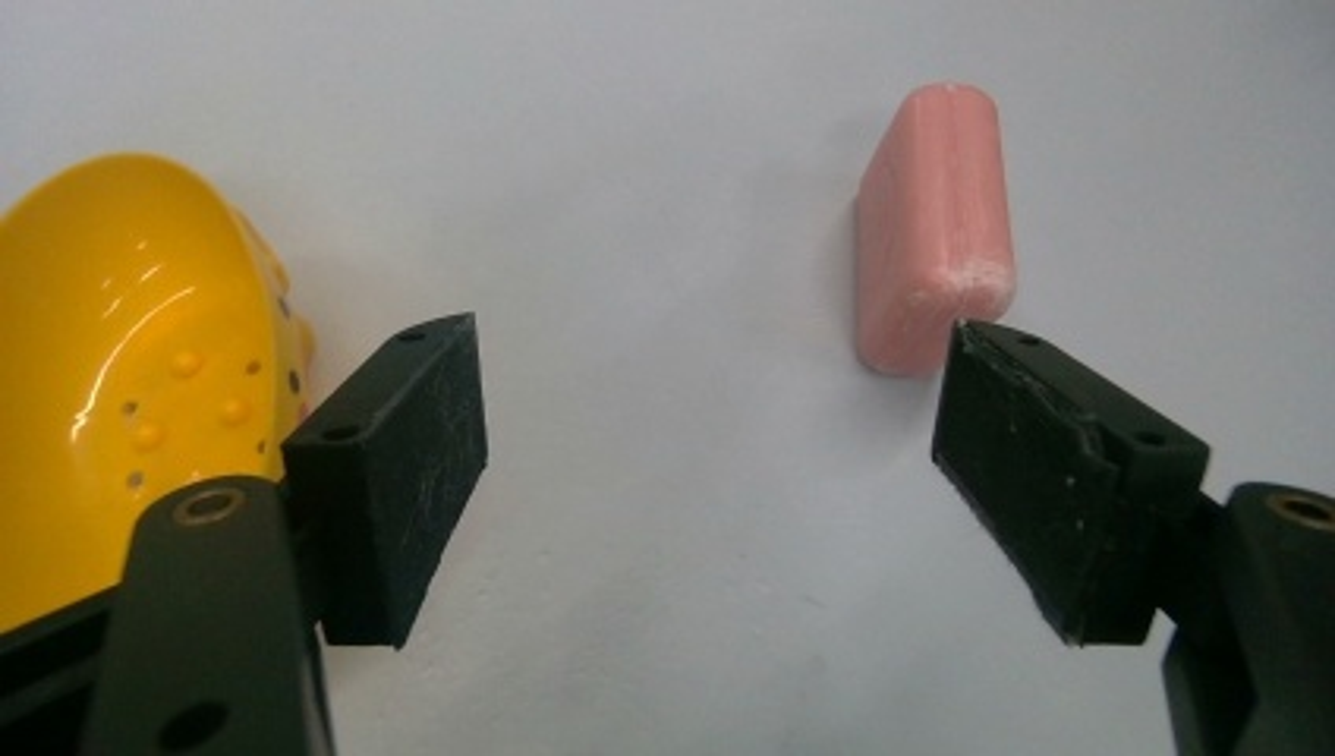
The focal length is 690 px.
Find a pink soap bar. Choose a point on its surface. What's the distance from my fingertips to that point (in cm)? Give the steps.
Where the fingertips would meet: at (698, 348), depth ≈ 10.8 cm
Pink soap bar: at (933, 218), depth ≈ 18.3 cm
Forward = object depth - fingertip depth = 18.3 - 10.8 = 7.5 cm
Right of the fingertips ≈ 6.7 cm
Down from the fingertips ≈ -3.8 cm
Straight-line distance = sqrt(forward^2 + right^2 + down^2) = sqrt(7.5^2 + 6.7^2 + (-3.8)^2) = 10.8 cm
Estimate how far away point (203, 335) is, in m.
0.187
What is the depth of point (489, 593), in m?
0.188
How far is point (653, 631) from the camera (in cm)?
18.7
